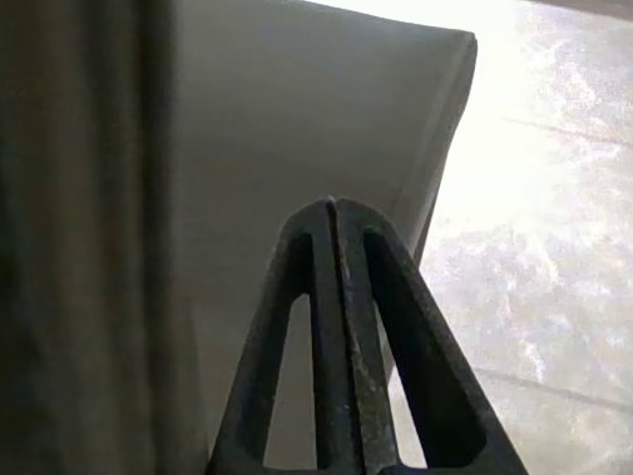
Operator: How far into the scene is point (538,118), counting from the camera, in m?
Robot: 1.510 meters
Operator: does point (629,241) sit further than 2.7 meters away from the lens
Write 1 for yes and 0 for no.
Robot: 0
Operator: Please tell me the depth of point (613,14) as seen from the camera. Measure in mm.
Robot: 1858 millimeters
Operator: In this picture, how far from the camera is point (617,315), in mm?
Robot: 1148 millimeters
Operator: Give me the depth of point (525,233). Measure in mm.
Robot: 1258 millimeters
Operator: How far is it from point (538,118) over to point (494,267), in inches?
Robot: 17.1 inches
